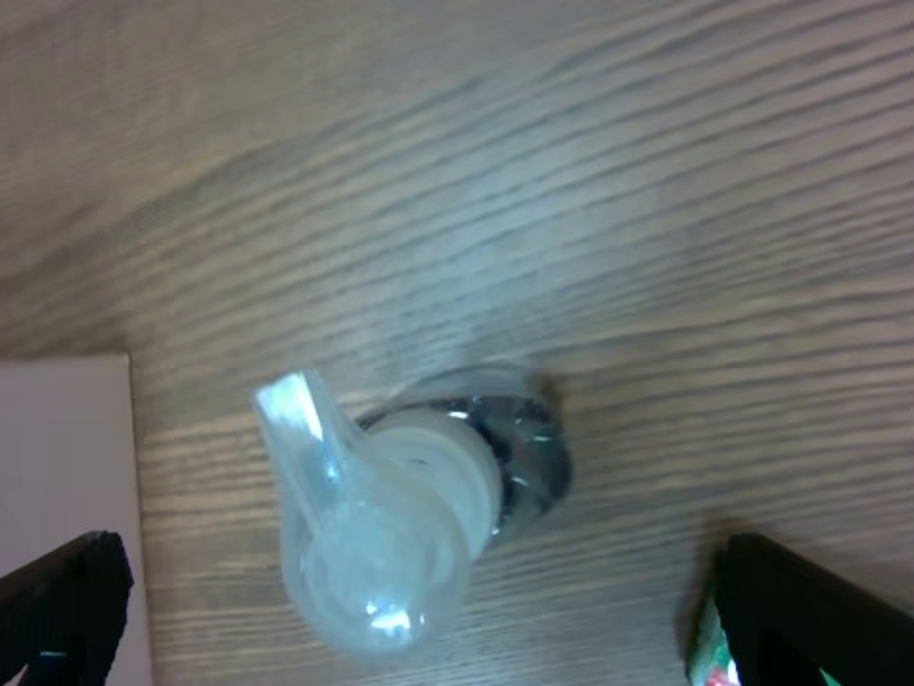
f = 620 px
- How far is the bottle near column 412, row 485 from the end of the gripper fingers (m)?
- Approximately 0.029 meters.
